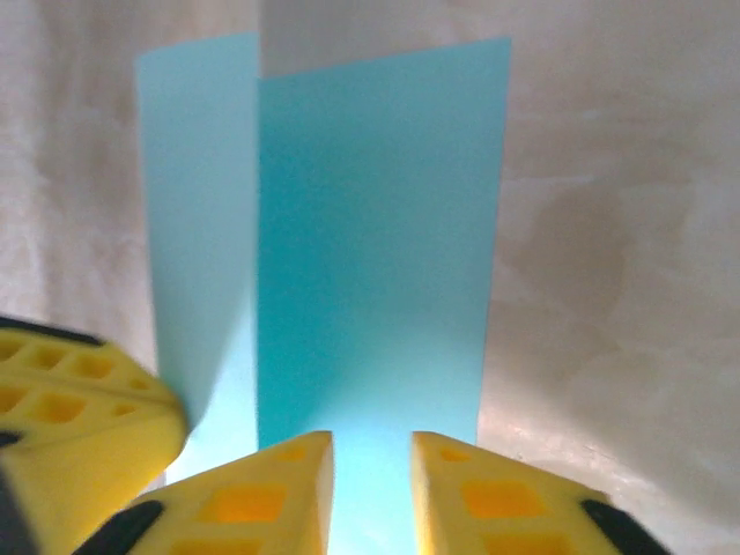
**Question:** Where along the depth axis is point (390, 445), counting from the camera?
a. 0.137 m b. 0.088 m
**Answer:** a

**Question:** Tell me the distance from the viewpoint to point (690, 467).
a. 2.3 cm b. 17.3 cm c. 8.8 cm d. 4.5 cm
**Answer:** c

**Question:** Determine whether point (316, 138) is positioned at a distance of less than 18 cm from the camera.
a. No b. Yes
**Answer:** b

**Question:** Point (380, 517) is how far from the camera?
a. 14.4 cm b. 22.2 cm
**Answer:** a

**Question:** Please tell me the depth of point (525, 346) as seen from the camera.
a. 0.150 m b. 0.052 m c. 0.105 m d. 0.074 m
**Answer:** c

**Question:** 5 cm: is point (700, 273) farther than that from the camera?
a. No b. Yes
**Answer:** b

